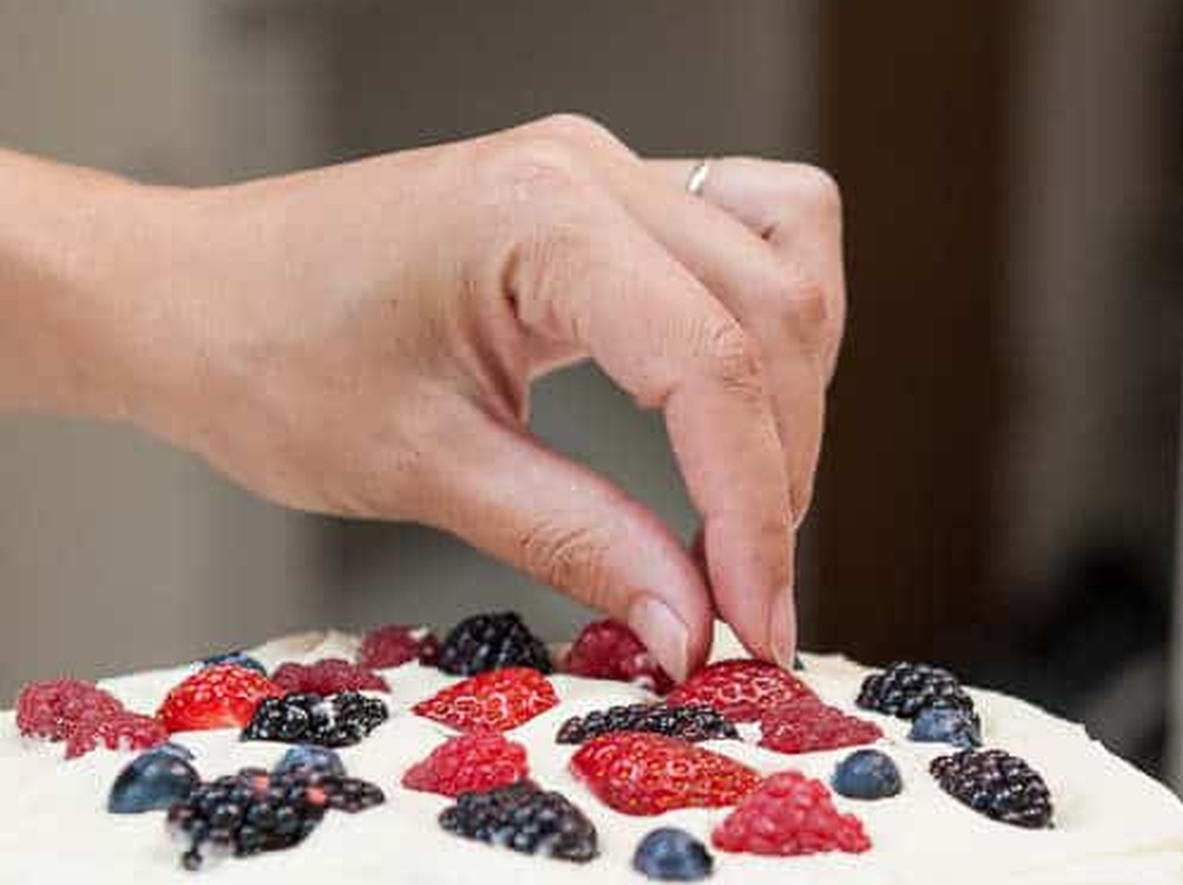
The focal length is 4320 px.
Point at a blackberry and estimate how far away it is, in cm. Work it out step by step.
Position in the image: (651, 722)
Edge pixels: (560, 726), (731, 722)
Span in pixels = √((731 - 560)² + (726 - 722)²) = 171 px
Real span ≈ 2.9 cm
Distance from the camera = focal length · real span / span in pixels = 4320 · 2.9 / 171 = 73.3 cm
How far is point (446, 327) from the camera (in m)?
0.741
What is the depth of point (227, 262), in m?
0.757
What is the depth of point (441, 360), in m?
0.749
